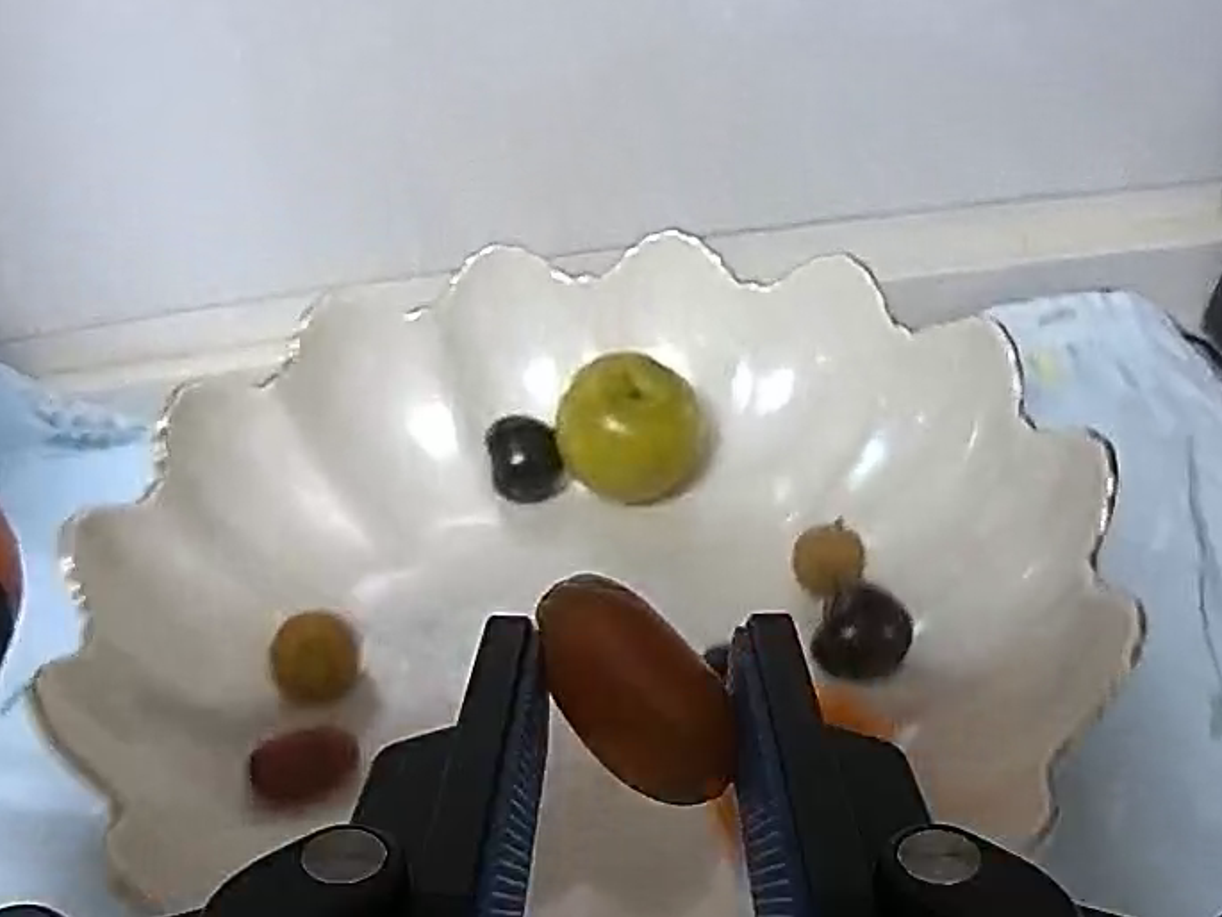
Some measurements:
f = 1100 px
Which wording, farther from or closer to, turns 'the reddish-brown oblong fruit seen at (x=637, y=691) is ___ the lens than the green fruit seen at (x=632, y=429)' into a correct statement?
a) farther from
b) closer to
b)
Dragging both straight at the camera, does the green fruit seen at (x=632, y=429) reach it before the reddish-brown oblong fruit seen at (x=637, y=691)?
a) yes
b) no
b)
